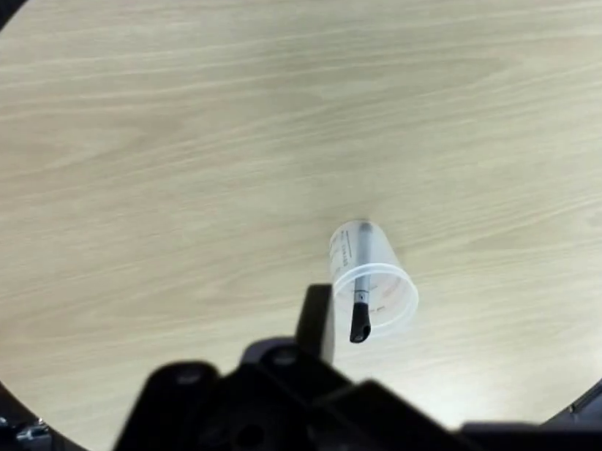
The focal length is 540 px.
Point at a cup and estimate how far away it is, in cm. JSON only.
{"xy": [362, 259], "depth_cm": 53.5}
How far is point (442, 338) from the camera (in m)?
0.76
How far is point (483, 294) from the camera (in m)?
0.72
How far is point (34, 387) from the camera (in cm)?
67.6
